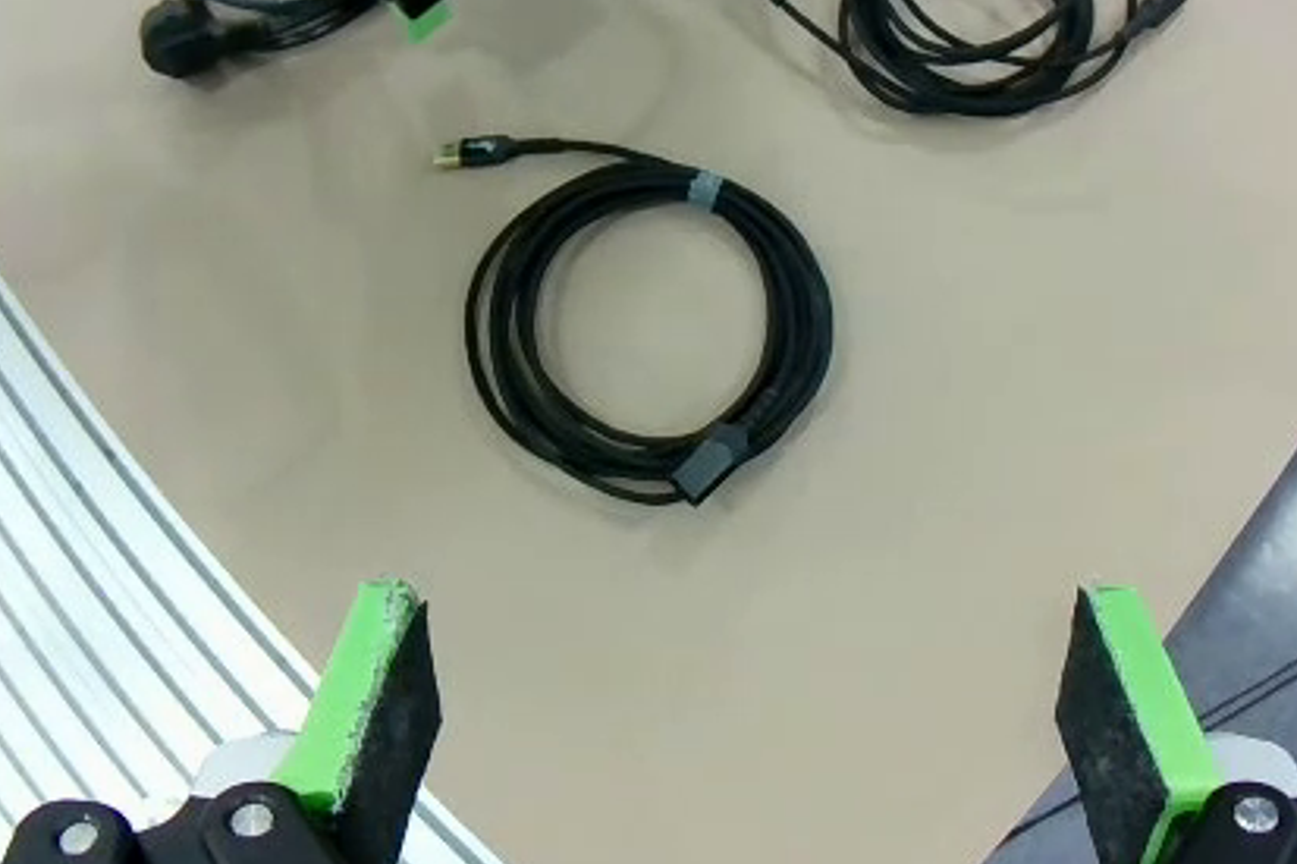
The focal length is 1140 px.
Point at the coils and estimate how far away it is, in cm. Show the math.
Position in the image: (651, 312)
Endpoints: (466, 322), (830, 322)
Size in pixels = 830 − 466 = 364 px
Physical size ≈ 15.4 cm
Depth = focal length × physical size / size in pixels = 1140 × 15.4 / 364 = 48.2 cm
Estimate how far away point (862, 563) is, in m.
0.443
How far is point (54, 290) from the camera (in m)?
0.489
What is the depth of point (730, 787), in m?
0.417
